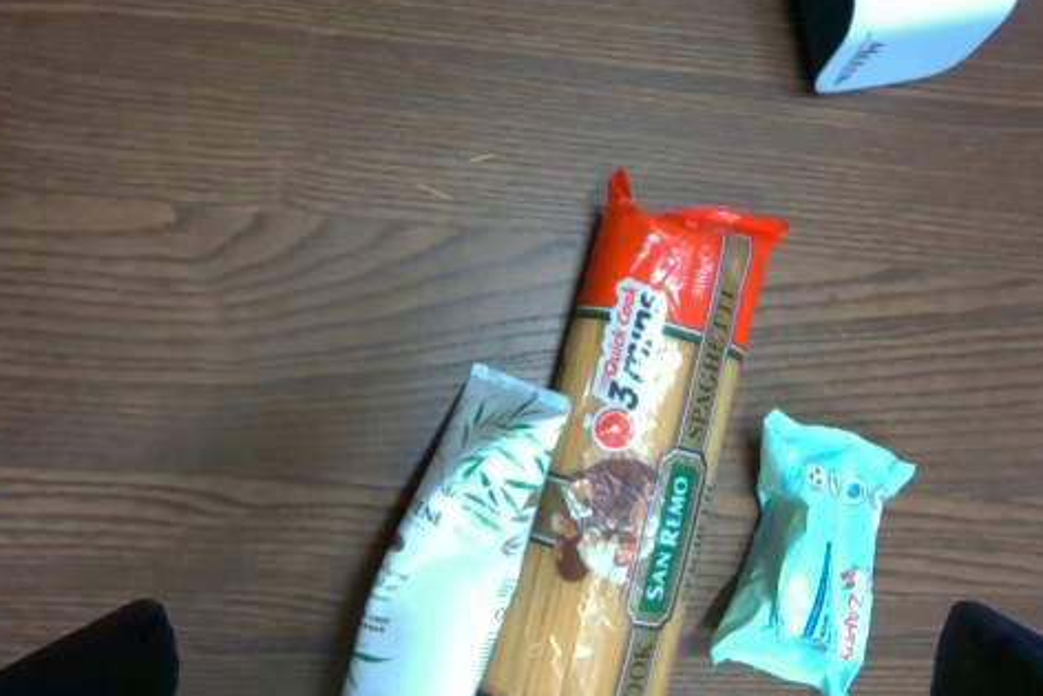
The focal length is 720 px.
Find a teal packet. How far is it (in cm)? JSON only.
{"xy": [794, 630], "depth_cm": 30.9}
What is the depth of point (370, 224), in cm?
34.0
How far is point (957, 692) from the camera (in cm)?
8.3
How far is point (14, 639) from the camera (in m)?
0.308
